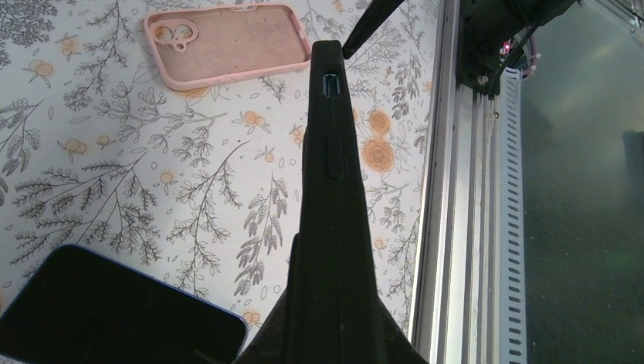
Looking at pixel [419, 99] and pixel [456, 11], the camera sits closer to pixel [419, 99].
Depth comparison of pixel [216, 220] and pixel [425, 117]: the farther is pixel [425, 117].
The vector from pixel [332, 127] to pixel [419, 99] has a length of 35.4 cm.
Given pixel [99, 102] and pixel [332, 127], the farther one from the lens is pixel [99, 102].
